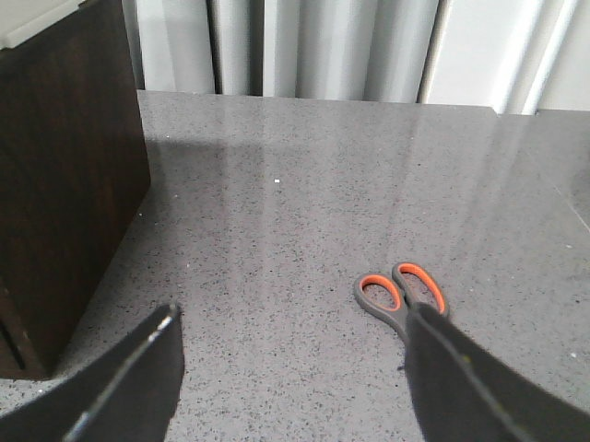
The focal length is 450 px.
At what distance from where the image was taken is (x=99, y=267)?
0.394 metres

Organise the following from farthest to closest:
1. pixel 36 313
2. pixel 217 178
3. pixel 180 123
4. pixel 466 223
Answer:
pixel 180 123, pixel 217 178, pixel 466 223, pixel 36 313

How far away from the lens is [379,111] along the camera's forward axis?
709 mm

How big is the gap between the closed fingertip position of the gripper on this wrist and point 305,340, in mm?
256

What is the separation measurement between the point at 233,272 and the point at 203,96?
1.289ft

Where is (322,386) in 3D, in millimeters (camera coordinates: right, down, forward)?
(17, 128, 332)

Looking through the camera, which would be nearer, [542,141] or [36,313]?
[36,313]

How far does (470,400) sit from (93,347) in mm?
333

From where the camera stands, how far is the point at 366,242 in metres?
0.462

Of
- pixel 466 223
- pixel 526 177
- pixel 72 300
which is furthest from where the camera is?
pixel 526 177

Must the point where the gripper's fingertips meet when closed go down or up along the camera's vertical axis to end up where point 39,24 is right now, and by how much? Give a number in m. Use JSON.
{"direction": "up", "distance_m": 0.152}

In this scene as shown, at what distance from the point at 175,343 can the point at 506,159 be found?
60.0 cm

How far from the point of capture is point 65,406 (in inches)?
2.76

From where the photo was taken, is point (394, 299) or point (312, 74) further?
point (312, 74)

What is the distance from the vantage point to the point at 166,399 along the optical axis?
0.100 m

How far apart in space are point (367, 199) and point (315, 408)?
26.3 centimetres

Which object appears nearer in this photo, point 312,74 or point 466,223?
point 466,223

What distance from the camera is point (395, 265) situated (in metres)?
0.423

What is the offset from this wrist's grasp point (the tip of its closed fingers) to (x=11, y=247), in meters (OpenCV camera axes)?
(-0.169, -0.011, 0.151)

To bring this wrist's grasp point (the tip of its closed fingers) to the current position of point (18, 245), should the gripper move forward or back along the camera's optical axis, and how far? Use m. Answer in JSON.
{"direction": "forward", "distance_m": 0.158}

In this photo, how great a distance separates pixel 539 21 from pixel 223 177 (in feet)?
1.651

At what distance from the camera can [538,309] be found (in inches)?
15.84

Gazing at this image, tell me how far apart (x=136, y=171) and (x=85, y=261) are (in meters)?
0.134

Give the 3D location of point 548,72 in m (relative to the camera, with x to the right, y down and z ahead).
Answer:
(0.380, -0.211, 0.691)

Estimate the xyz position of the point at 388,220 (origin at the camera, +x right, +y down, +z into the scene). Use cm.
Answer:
(9.8, 1.0, 49.3)

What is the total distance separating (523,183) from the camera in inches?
22.26

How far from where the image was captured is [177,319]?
10.6 cm
